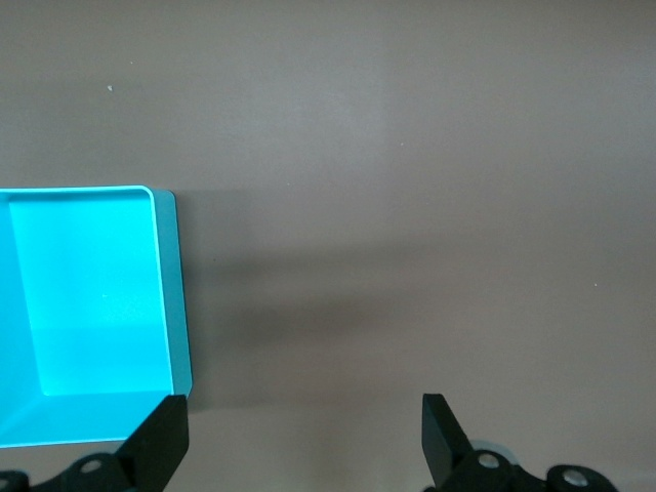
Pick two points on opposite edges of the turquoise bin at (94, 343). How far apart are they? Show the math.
Physical size ~ 33.0 cm
Edge pixels: (89, 188), (96, 441)
Apparent size = sqrt((96 - 89)**2 + (441 - 188)**2) = 253 px
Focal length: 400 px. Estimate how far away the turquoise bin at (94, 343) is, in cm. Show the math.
Distance from the camera = focal length * physical size / apparent size = 400 * 33.0 / 253 = 52.2 cm
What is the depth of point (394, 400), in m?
0.63
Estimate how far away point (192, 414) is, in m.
0.61
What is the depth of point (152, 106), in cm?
51.5
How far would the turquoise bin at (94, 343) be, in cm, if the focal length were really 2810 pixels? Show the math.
Distance from the camera = focal length * physical size / apparent size = 2810 * 33.0 / 253 = 366.5 cm
